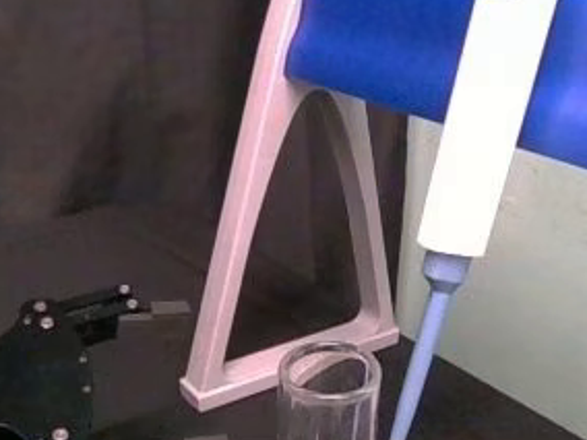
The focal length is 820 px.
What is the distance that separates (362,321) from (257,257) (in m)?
0.145

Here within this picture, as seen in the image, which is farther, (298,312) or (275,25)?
(298,312)

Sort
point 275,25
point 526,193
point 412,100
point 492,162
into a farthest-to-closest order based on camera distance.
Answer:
1. point 526,193
2. point 275,25
3. point 412,100
4. point 492,162

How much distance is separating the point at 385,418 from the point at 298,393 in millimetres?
385

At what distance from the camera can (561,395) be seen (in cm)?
86.3

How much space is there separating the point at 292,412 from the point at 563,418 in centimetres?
79.7

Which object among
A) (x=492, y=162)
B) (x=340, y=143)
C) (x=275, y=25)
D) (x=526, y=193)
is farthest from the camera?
(x=526, y=193)

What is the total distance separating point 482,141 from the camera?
0.319 m

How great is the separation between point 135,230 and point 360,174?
0.990ft

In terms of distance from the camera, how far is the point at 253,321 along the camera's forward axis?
24.31 inches

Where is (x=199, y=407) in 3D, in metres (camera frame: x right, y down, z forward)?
(-0.058, 0.116, 0.502)

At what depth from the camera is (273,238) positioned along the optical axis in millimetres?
937

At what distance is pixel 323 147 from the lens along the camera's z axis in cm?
90.9

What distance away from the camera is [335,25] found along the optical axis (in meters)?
0.426

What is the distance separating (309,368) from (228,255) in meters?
0.339

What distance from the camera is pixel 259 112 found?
46.1cm

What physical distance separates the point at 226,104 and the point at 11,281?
29.7 centimetres

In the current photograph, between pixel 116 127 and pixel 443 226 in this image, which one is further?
pixel 116 127

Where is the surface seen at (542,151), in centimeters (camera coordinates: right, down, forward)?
(9.9, -2.7, 32.9)

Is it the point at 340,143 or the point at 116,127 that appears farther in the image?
the point at 116,127

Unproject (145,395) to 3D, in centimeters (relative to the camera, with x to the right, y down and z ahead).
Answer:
(-9.4, 11.2, 51.4)

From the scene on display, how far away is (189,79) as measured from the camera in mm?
805

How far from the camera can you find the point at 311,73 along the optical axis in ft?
1.440
